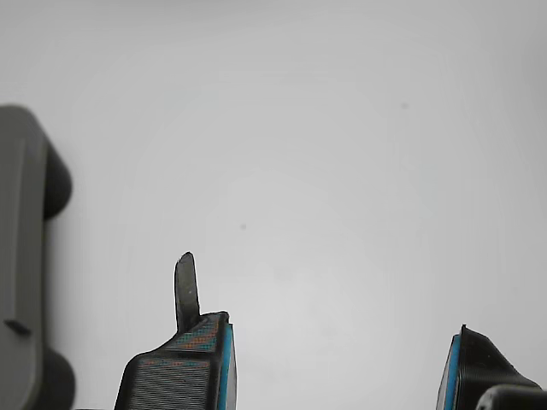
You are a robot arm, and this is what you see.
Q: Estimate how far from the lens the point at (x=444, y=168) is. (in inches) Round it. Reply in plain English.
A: Approximately 12 inches.
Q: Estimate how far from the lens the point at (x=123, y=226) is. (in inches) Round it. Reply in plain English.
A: Approximately 12 inches.
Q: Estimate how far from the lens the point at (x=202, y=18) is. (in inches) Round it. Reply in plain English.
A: Approximately 14 inches.
